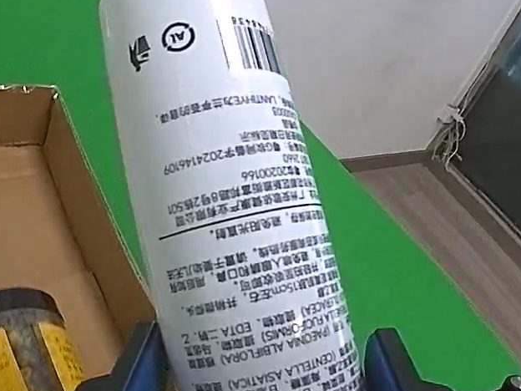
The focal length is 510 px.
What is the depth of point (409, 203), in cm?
214.4
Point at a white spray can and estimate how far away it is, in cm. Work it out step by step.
Position in the image: (229, 207)
Edges: (148, 282), (330, 238)
Size in the image = sqrt((330 - 148)^2 + (282 - 238)^2) = 187 px
Actual size ≈ 4.1 cm
Depth = focal length * actual size / size in the image = 510 * 4.1 / 187 = 11.2 cm
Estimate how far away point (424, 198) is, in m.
2.223
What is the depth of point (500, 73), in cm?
213.6
